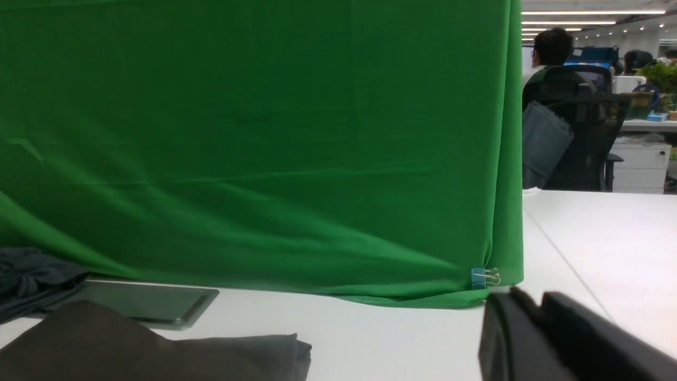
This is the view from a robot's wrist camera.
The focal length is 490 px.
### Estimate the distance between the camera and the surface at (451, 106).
608 mm from the camera.

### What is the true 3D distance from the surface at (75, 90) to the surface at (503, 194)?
Roughly 621 mm in a straight line.

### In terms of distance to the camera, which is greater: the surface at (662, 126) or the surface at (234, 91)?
My answer is the surface at (662, 126).

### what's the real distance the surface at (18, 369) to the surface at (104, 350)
They're about 82 mm apart.

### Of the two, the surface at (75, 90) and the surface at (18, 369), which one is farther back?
The surface at (75, 90) lies farther out.

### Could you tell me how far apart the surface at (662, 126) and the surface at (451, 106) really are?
Just about 3318 mm.

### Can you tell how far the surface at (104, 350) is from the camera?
It's 547 mm away.

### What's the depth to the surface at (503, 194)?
The depth is 657 mm.

